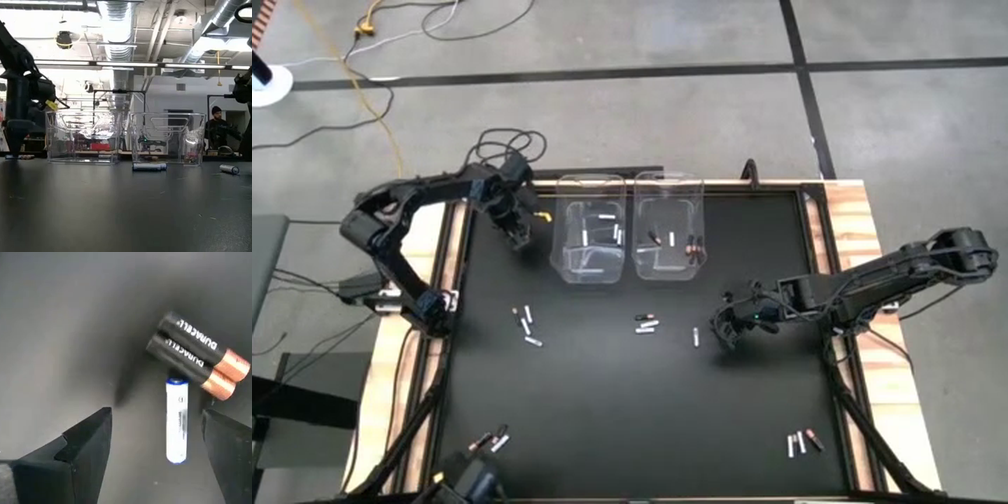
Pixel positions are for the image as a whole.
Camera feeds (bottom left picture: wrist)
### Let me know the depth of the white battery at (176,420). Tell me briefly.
About 10.6 cm from the camera.

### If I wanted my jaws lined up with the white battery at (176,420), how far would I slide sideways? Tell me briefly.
0.8 cm to the right, roughly.

